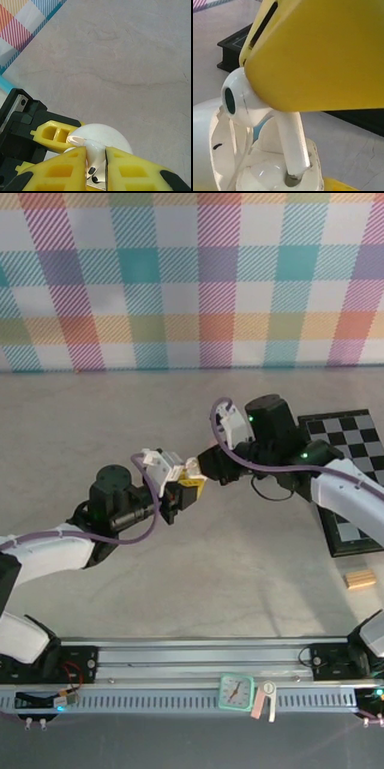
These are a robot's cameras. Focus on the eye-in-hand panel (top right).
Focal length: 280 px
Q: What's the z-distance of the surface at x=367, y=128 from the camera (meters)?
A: About 0.388 m
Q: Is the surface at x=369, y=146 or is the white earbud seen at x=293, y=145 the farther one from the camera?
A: The surface at x=369, y=146
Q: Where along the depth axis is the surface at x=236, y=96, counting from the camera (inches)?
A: About 2.5 in
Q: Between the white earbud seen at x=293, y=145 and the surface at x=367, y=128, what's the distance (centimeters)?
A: About 34.0 cm
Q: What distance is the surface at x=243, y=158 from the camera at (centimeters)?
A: About 7.2 cm
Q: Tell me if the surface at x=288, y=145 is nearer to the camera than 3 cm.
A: No
